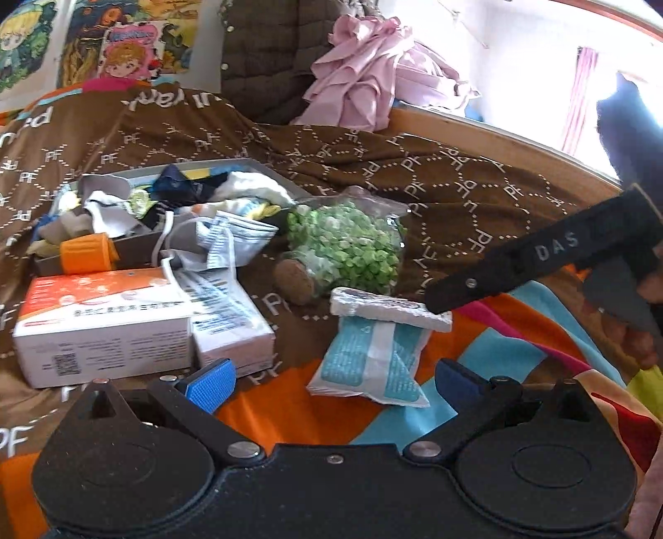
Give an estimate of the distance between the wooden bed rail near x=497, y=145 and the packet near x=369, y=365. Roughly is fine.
528 mm.
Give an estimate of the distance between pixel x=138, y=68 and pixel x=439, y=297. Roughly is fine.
1245 mm.
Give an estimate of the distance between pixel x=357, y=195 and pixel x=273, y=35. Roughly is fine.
742 mm.
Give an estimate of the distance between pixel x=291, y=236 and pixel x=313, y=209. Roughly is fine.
49 mm.
